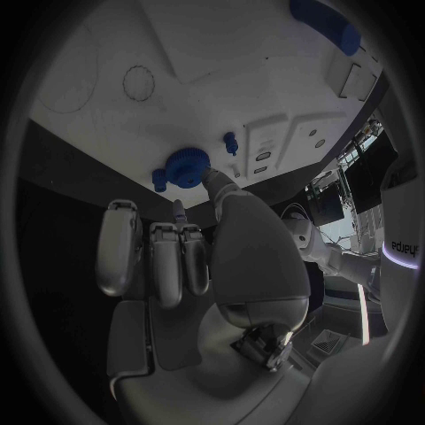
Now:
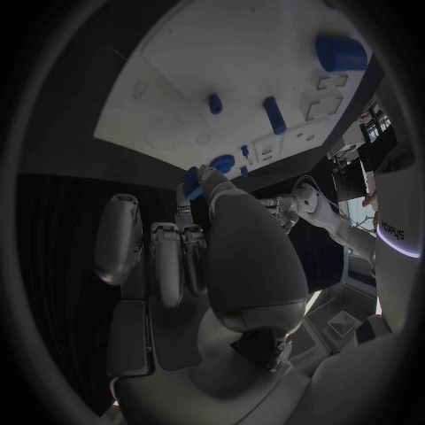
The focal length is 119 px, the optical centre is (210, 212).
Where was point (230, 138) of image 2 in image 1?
[205, 103]
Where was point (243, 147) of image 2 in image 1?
[229, 136]
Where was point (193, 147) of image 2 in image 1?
[123, 113]
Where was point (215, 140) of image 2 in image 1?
[171, 100]
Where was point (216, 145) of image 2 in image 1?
[174, 117]
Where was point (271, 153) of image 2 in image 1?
[268, 161]
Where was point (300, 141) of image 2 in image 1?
[307, 147]
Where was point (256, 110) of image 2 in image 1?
[274, 12]
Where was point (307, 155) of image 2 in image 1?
[301, 174]
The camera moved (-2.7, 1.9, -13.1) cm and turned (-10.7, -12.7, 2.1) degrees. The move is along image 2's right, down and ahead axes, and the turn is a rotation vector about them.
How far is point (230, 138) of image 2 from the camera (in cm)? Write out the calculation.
Match in image 1: (205, 103)
Lens distortion: too large to triangulate
Depth ≈ 20.1 cm
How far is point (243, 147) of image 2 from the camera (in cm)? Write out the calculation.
Match in image 1: (229, 136)
Lens distortion: too large to triangulate
Depth ≈ 23.3 cm
